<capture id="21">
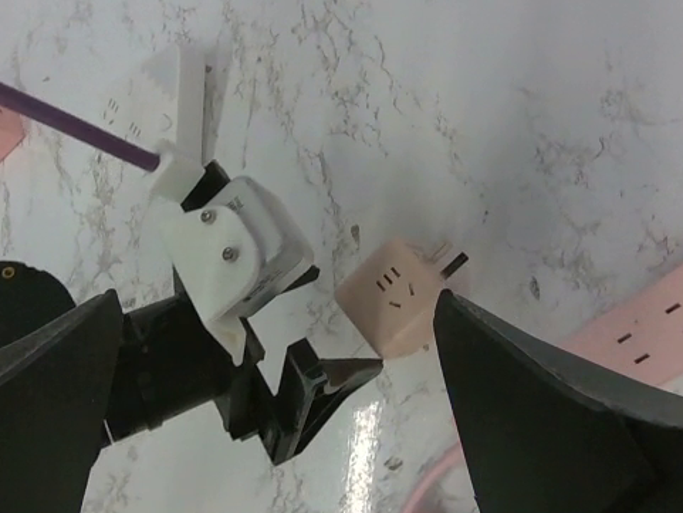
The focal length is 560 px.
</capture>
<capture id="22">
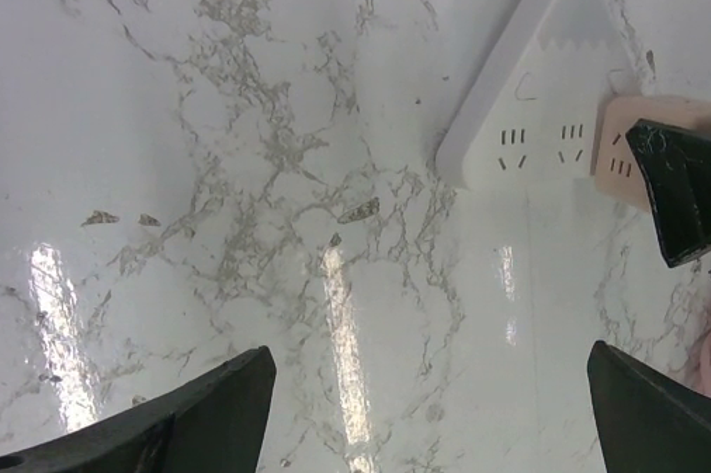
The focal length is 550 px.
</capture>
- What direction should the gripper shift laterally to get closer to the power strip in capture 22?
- right
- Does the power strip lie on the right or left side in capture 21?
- right
